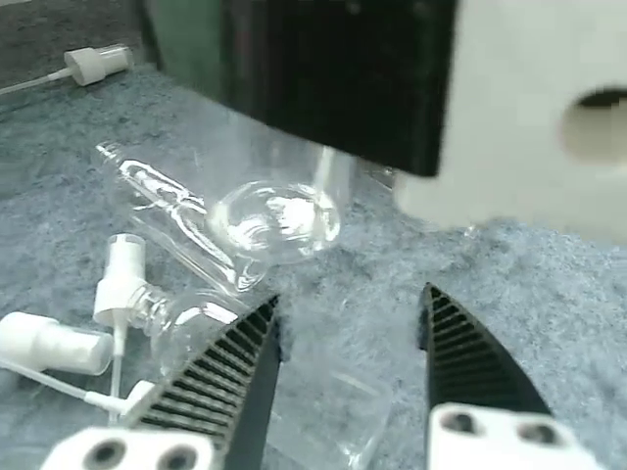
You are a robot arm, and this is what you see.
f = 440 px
**Question:** whats closer to the camera point [542, 389] or point [437, 264]
**Answer:** Point [542, 389] is nearer the lens.

**Question:** Nearer to camera: point [314, 357], or point [518, 229]?
**Answer:** The closer one is point [314, 357].

**Question:** What's the distance to point [85, 199] from the camera position? Round it.
**Answer:** About 25 cm.

**Question:** At what distance from the camera does point [128, 222] appear? Round it.
**Answer:** 25 cm or so.

**Question:** What's the range from the camera to point [165, 454]? Round it.
**Answer:** The camera is 7 cm from point [165, 454].

**Question:** how far is it point [437, 264] to point [314, 357]
Round it.
**Answer:** Roughly 9 cm.

